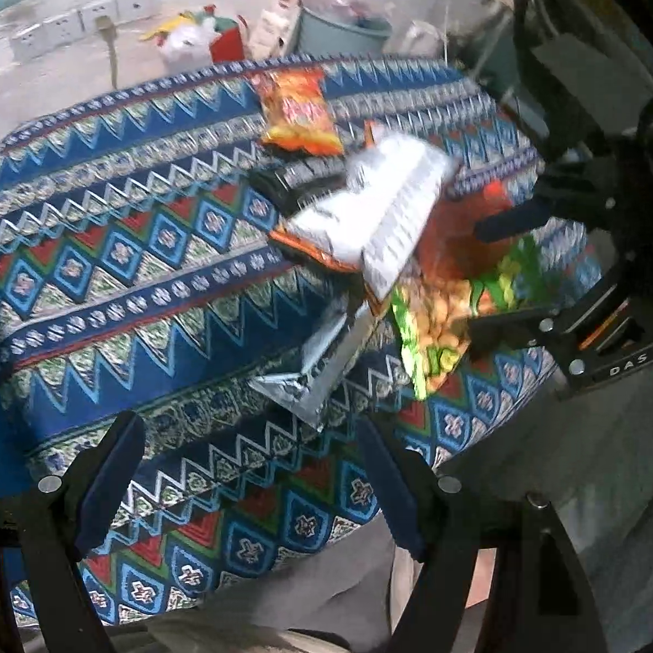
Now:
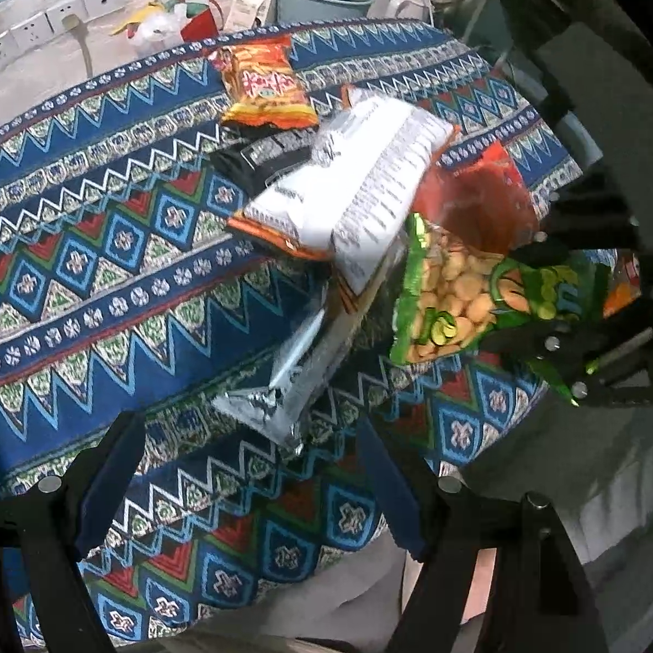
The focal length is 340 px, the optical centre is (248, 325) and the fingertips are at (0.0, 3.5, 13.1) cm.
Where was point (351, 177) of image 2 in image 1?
[378, 203]
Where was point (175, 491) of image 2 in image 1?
[207, 464]
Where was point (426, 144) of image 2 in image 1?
[437, 178]
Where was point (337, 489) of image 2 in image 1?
[349, 463]
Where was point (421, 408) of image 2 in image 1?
[419, 403]
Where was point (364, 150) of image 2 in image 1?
[388, 182]
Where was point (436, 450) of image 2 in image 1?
[433, 437]
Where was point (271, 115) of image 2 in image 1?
[304, 141]
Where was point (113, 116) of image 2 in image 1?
[159, 123]
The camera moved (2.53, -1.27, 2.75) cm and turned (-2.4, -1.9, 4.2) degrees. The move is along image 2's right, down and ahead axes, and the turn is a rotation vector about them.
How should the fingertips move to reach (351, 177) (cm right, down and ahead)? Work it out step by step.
In image 1: (378, 203)
Lens distortion: too large to triangulate
Estimated depth ≈ 14.4 cm
Right of the camera ≈ 4.9 cm
Down from the camera ≈ -7.0 cm
Offset = (right, down, depth) − fingertips = (4.9, -7.0, 14.4) − (0.0, 3.5, 13.1) = (4.9, -10.5, 1.3) cm
Between the fingers? no
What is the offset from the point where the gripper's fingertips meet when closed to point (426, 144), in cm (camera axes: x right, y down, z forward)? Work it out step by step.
In image 1: (437, 178)
Lens distortion: too large to triangulate
Estimated depth ≈ 15.1 cm
Right of the camera ≈ 10.0 cm
Down from the camera ≈ -10.1 cm
Offset = (right, down, depth) − fingertips = (10.0, -10.1, 15.1) − (0.0, 3.5, 13.1) = (10.0, -13.6, 2.0) cm
Between the fingers? no
